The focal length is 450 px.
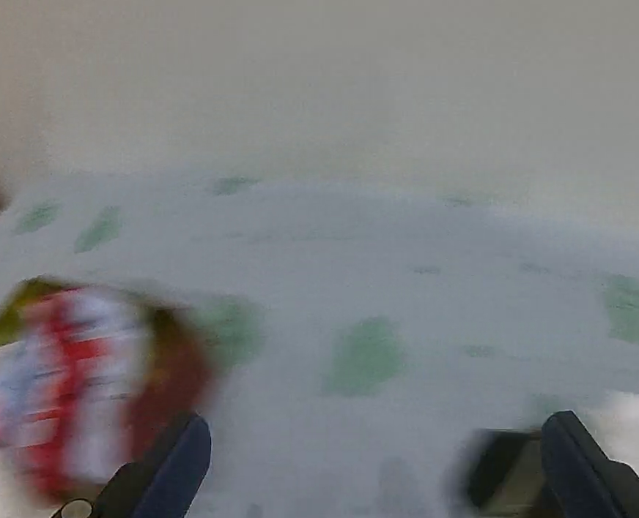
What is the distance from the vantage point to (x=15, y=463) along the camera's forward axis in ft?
0.503

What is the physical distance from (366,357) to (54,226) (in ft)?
1.218

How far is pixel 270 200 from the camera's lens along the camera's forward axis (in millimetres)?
372

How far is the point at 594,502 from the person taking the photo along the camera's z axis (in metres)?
0.066

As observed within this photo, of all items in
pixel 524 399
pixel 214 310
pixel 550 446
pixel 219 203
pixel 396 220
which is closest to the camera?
pixel 550 446

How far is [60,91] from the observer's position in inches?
17.38

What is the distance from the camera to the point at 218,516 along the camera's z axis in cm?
19.0

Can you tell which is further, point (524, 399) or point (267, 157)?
point (267, 157)

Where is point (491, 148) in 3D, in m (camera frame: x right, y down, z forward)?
(0.124, -0.083, 0.307)

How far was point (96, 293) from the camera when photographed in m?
0.223

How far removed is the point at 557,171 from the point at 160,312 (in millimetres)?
282

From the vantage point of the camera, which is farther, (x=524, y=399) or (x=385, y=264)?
(x=385, y=264)

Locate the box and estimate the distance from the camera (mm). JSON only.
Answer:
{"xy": [179, 372], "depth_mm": 215}

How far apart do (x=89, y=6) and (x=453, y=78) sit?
34.5 cm

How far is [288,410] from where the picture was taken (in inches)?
9.07

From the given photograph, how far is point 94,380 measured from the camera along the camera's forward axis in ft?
0.599

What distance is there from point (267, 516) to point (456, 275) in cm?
18.4

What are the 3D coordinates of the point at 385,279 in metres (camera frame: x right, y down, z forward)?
(0.042, 0.013, 0.287)
